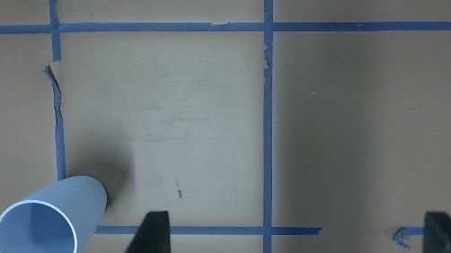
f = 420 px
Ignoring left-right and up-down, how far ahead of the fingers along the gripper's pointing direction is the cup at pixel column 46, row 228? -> 27.1cm.
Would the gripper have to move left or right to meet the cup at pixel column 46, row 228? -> Left.
